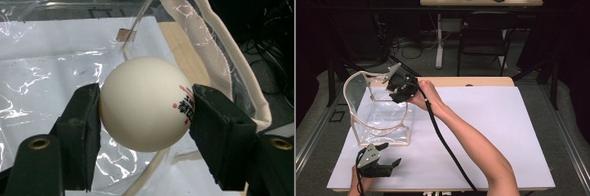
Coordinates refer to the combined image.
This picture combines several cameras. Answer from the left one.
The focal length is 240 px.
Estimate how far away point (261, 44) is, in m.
1.673
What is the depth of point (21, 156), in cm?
6.2
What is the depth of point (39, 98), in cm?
32.3
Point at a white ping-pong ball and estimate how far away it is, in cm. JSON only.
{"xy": [147, 102], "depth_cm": 8.0}
